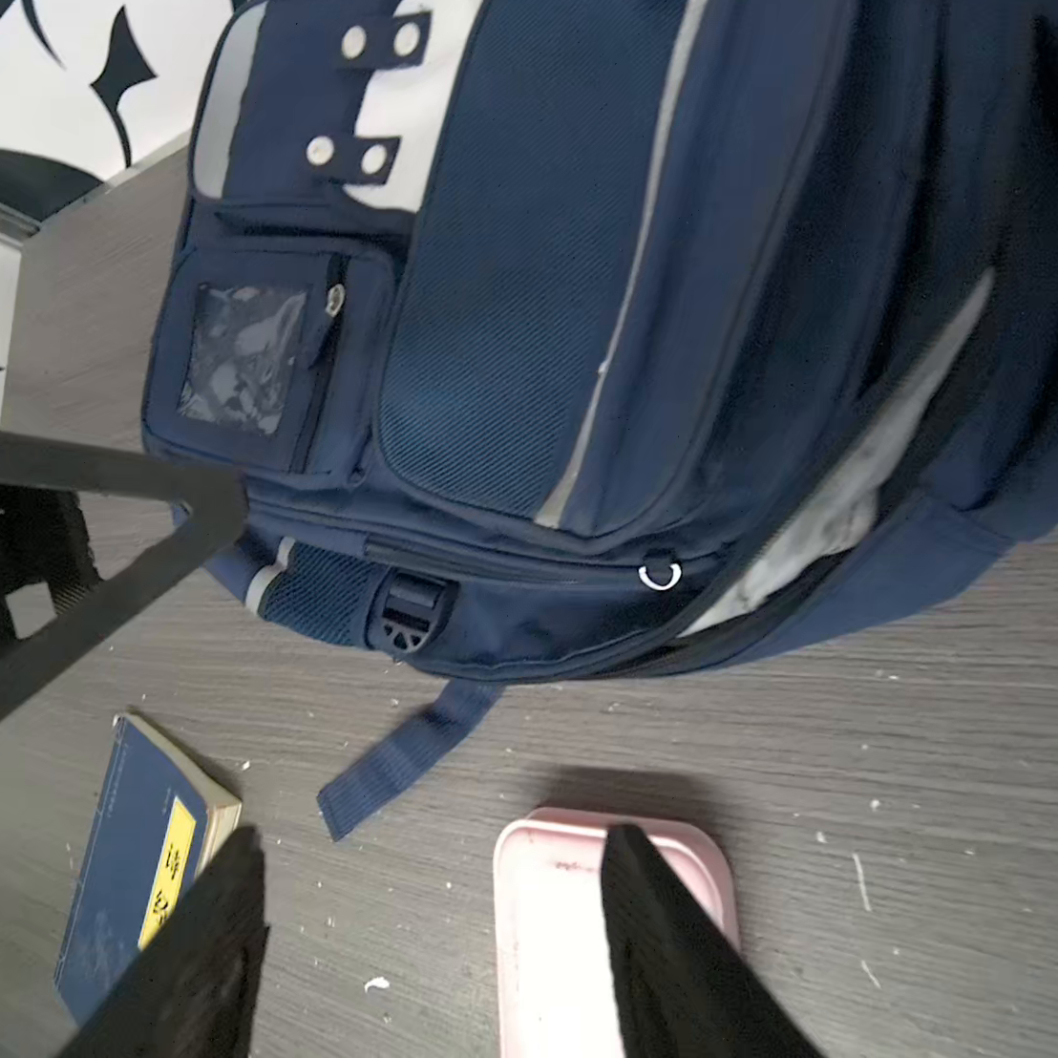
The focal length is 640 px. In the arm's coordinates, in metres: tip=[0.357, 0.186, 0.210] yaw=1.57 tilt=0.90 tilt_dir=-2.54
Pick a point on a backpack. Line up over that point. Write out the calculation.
Backpack: pixel (678, 291)
Where the gripper would land: (749, 734)
Error right in the image ≈ 0.004 m
Error up in the image ≈ 0.144 m
Image right, in the arm's axes = (cos(yaw), sin(yaw)) = (cos(1.57), sin(1.57)) = (0.001, 1.000)
Image up, in the arm's axes = (-sin(yaw), cos(yaw)) = (-1.000, 0.001)
Move = error right × image right + error up × image up = 0.004 × (0.001, 1.000) + 0.144 × (-1.000, 0.001) = (-0.144, 0.004) m
Goal = tip + move = (0.357, 0.186) + (-0.144, 0.004) = (0.213, 0.190) m
Length of the move = √((-0.144)² + 0.004²) = 0.144 m
Lined up to begin with (within 0.02 m)? 0.144 ≥ 0.02, so no
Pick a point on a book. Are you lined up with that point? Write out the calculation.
Book: pixel (168, 813)
Where the gripper would land: (749, 734)
Error right in the image ≈ -0.346 m
Error up in the image ≈ -0.067 m
Image right, in the arm's axes = (cos(yaw), sin(yaw)) = (cos(1.57), sin(1.57)) = (0.001, 1.000)
Image up, in the arm's axes = (-sin(yaw), cos(yaw)) = (-1.000, 0.001)
Move = error right × image right + error up × image up = -0.346 × (0.001, 1.000) + (-0.067) × (-1.000, 0.001) = (0.067, -0.346) m
Goal = tip + move = (0.357, 0.186) + (0.067, -0.346) = (0.424, -0.160) m
Length of the move = √(0.067² + (-0.346)²) = 0.352 m
Lined up (within 0.02 m)? 0.352 ≥ 0.02, so no
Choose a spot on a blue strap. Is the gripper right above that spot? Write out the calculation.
Blue strap: pixel (430, 733)
Where the gripper would land: (749, 734)
Error right in the image ≈ -0.150 m
Error up in the image ≈ -0.010 m
Image right, in the arm's axes = (cos(yaw), sin(yaw)) = (cos(1.57), sin(1.57)) = (0.001, 1.000)
Image up, in the arm's axes = (-sin(yaw), cos(yaw)) = (-1.000, 0.001)
Move = error right × image right + error up × image up = -0.150 × (0.001, 1.000) + (-0.010) × (-1.000, 0.001) = (0.010, -0.150) m
Goal = tip + move = (0.357, 0.186) + (0.010, -0.150) = (0.367, 0.036) m
Length of the move = √(0.010² + (-0.150)²) = 0.150 m
Lined up (within 0.02 m)? 0.150 ≥ 0.02, so no
